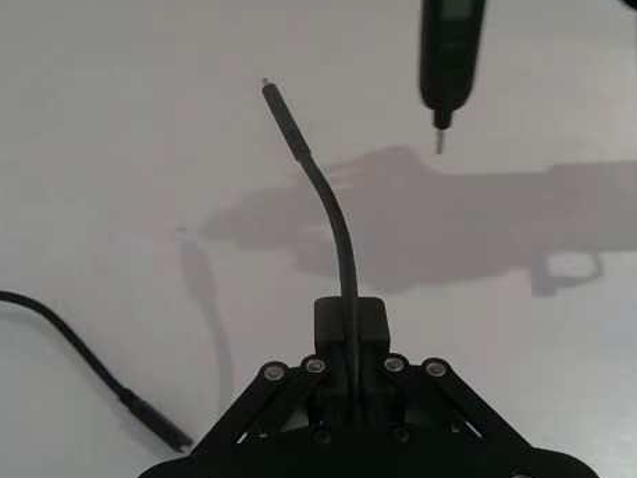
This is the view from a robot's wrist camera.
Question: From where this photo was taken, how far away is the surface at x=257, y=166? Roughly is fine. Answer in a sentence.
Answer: In this image, the depth of the surface at x=257, y=166 is roughly 32 cm.

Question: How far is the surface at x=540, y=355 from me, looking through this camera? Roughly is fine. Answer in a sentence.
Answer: From the viewpoint of this photo, the surface at x=540, y=355 is 25 cm away.

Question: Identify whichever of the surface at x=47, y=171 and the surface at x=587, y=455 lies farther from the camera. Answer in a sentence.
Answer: Of the surface at x=47, y=171 and the surface at x=587, y=455, the one farther from the camera is the surface at x=47, y=171.

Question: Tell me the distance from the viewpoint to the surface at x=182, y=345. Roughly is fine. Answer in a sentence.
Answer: The surface at x=182, y=345 appears at a camera distance of 25 cm.

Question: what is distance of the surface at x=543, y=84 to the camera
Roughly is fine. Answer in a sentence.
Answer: Along the camera's viewing axis, the surface at x=543, y=84 is 36 cm out.

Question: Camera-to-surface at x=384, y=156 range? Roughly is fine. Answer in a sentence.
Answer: The surface at x=384, y=156 has a depth from the camera of 32 cm.

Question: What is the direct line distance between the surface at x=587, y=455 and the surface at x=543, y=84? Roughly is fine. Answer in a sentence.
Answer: The direct distance between the surface at x=587, y=455 and the surface at x=543, y=84 works out to 24 cm.

